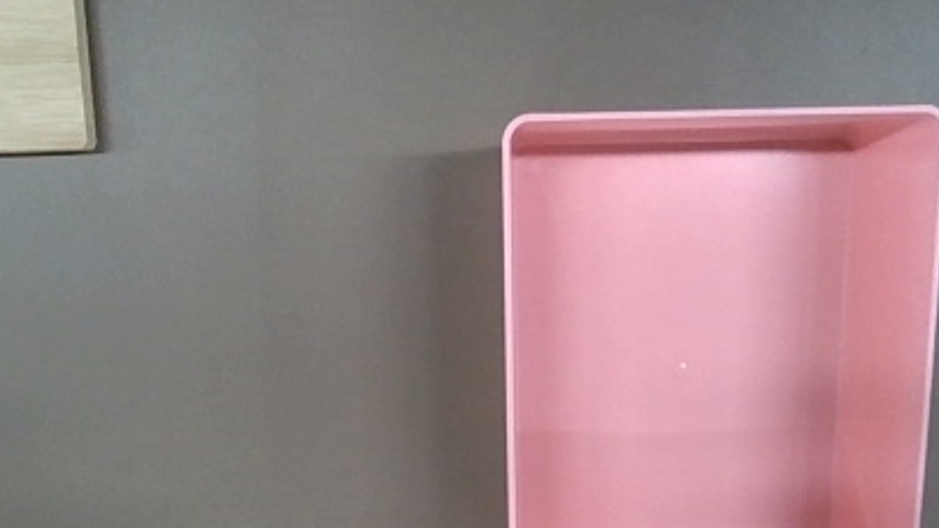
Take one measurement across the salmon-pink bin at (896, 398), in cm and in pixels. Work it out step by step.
Physical size: about 25.6 cm
Edge pixels: (507, 389), (930, 384)
Size in pixels = sqrt((930 - 507)^2 + (389 - 384)^2) = 423 px
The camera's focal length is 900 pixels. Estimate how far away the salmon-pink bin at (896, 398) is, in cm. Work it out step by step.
Distance = focal length * physical size / size in pixels = 900 * 25.6 / 423 = 54.5 cm
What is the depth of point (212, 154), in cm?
57.5
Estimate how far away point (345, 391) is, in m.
0.606
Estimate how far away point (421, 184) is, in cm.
57.9
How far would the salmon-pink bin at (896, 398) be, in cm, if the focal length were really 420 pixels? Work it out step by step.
Distance = focal length * physical size / size in pixels = 420 * 25.6 / 423 = 25.4 cm
